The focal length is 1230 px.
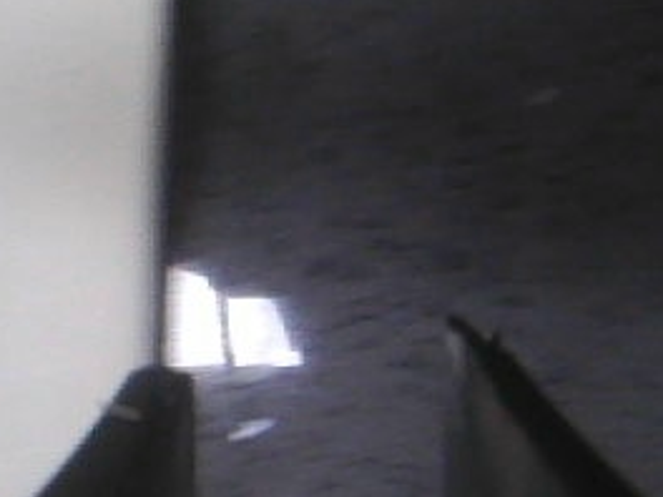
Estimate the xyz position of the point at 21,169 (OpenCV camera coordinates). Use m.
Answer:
(-0.053, -0.013, 0.209)

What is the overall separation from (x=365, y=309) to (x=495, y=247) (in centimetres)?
2.5

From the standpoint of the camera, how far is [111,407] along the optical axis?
105 millimetres

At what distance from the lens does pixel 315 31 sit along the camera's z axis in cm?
20.6

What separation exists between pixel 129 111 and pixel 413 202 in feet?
0.17

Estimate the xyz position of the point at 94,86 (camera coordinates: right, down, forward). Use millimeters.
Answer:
(-40, -27, 206)

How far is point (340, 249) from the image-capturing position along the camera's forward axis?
21.4 centimetres

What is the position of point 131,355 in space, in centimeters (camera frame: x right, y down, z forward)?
(-3.4, 1.8, 21.6)

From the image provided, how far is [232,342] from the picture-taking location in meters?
0.22

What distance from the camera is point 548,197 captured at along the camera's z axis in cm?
21.2

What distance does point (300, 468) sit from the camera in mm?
222

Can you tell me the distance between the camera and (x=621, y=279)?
215 mm

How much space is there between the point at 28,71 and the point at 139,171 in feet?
0.08

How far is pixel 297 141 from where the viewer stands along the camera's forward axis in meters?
0.21

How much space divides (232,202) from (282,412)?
38mm

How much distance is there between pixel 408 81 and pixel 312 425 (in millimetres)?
62

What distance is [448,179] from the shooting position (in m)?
0.21
